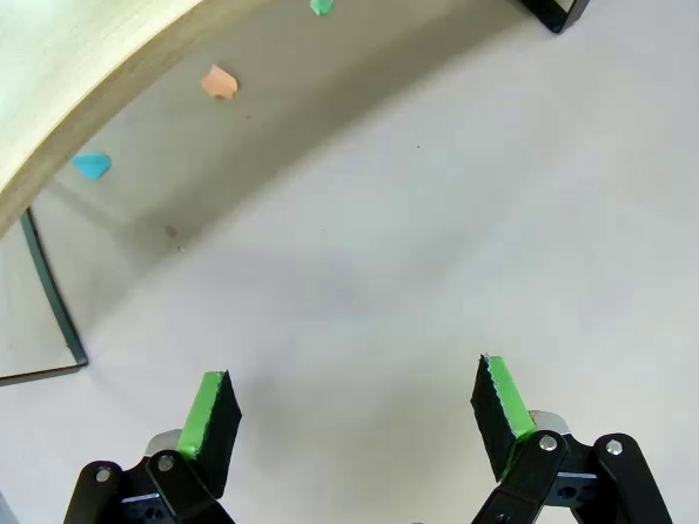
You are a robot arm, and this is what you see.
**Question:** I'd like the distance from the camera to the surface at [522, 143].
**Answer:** From the viewpoint of this photo, the surface at [522, 143] is 23.0cm away.

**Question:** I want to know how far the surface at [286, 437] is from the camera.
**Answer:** The surface at [286, 437] lies at roughly 23.4cm from the camera.

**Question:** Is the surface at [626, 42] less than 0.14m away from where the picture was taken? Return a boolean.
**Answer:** false

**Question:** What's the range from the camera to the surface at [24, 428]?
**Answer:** In camera coordinates, the surface at [24, 428] has a depth of 25.8cm.

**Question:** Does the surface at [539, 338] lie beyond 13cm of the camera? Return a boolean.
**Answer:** true

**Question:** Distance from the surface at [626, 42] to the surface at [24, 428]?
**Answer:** The distance from the surface at [24, 428] to the surface at [626, 42] is 54.6cm.

